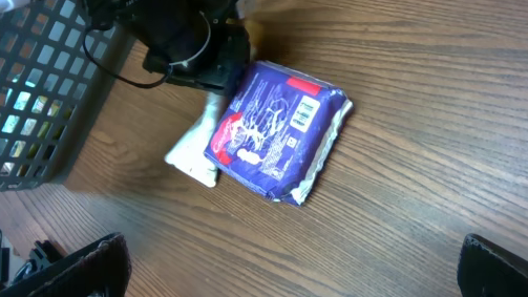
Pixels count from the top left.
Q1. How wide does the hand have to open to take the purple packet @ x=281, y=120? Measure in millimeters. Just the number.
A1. 120

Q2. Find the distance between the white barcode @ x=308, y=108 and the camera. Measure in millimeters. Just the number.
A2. 334

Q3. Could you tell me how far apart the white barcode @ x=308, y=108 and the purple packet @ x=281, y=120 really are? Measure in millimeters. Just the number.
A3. 30

